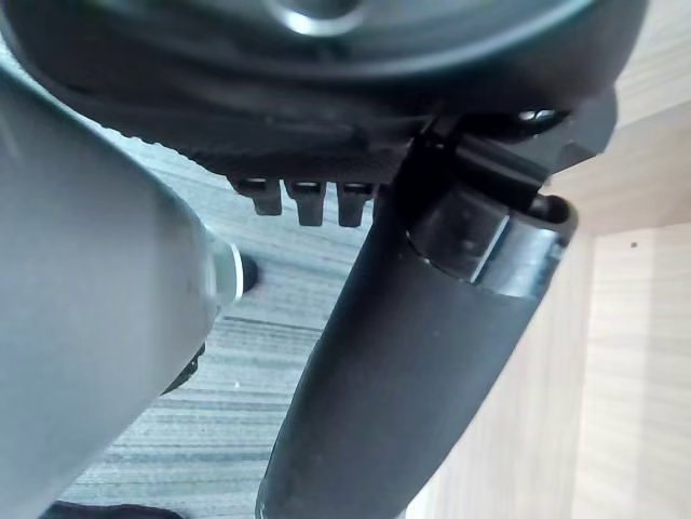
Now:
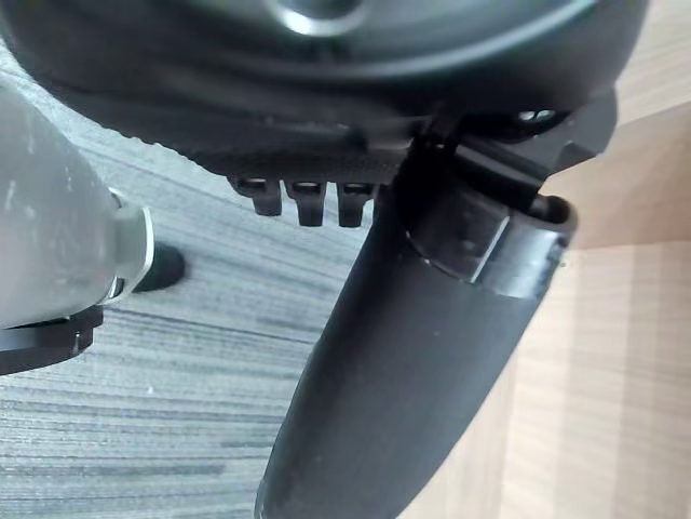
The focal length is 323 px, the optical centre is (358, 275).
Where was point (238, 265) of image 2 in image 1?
[303, 268]
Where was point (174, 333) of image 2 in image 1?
[253, 333]
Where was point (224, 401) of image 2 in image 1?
hidden
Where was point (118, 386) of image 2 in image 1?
[210, 382]
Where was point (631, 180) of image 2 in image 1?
out of view
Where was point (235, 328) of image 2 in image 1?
[305, 326]
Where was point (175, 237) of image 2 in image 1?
[248, 246]
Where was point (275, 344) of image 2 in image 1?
hidden
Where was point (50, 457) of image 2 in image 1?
[159, 446]
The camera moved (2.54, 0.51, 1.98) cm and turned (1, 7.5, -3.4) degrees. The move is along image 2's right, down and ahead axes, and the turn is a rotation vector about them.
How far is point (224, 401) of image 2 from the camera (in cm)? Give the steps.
Match in image 1: hidden, so can't triangulate
Depth by eye: about 48.5 cm
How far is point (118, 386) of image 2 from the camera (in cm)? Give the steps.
Match in image 1: (210, 382)
Lens distortion: small
Without the rotation = (210, 382) rotated by (-1, -7.5, 3.4) degrees = (147, 386)
Parallax in x = 147 - 118 = 29 px
Pixels from centre = 147 - 358 = -211 px
Depth = (focal length * move right - pixels from centre * move ahead) / parallax = (323 * 2.54 - (-211) * 1.98) / 29 = (820.42 - (-417.78)) / 29 = 1238.2 / 29 = 42.7 cm
